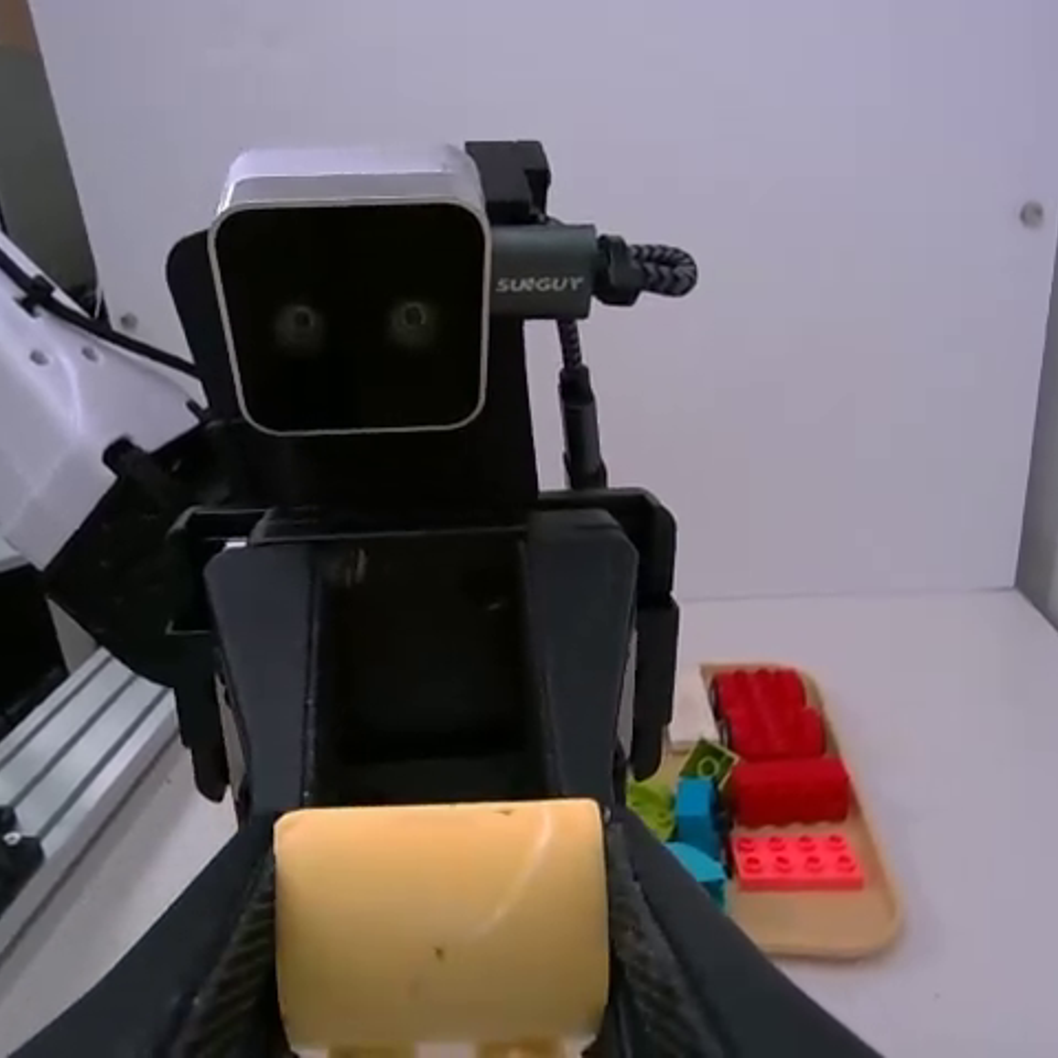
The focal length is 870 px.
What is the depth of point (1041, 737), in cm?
56.0
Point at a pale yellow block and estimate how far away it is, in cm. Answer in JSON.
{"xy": [435, 924], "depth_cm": 7.9}
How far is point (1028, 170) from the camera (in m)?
0.617
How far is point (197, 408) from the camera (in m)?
0.291
